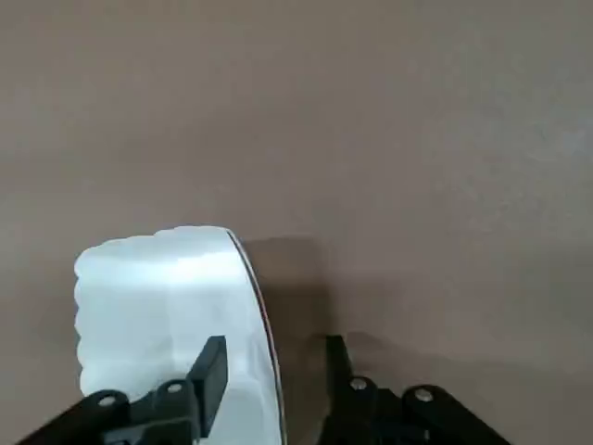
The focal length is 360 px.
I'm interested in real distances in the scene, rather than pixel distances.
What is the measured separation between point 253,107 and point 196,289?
0.10m

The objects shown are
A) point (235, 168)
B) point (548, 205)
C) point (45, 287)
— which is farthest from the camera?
point (45, 287)

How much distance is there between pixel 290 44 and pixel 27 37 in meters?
0.17

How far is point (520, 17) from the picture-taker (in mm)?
156

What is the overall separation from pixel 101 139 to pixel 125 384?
135 millimetres

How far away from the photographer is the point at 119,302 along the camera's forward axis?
172mm

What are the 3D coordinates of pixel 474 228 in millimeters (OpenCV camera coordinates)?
(77, 2, 155)

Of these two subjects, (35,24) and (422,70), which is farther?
(35,24)

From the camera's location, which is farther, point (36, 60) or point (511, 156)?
point (36, 60)

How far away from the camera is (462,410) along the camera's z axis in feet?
0.31

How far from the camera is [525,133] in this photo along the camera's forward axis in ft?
0.50

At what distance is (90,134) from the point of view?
0.690 ft

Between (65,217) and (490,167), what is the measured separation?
230 mm

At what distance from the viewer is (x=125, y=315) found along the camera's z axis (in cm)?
17.2

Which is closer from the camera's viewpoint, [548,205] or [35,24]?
[548,205]

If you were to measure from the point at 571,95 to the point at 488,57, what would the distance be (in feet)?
0.12

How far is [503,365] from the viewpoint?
14.9cm

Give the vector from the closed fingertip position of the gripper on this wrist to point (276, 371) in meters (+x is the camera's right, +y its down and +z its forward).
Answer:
(-0.001, 0.013, 0.009)

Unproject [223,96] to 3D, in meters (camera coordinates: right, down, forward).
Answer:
(-0.039, -0.068, 0.190)

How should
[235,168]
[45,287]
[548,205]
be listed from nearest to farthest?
[548,205], [235,168], [45,287]

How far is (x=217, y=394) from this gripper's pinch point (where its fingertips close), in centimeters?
3.2

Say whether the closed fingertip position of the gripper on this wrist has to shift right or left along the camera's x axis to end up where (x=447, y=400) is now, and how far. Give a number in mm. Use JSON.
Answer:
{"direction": "right", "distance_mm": 50}

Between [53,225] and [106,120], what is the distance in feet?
0.23

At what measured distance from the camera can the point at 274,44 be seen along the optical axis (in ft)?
0.60

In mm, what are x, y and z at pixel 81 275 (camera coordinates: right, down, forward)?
(-105, 25, 173)

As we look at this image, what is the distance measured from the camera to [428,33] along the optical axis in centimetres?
16.5

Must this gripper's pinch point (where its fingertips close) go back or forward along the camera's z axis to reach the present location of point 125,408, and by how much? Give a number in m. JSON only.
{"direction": "back", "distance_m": 0.052}
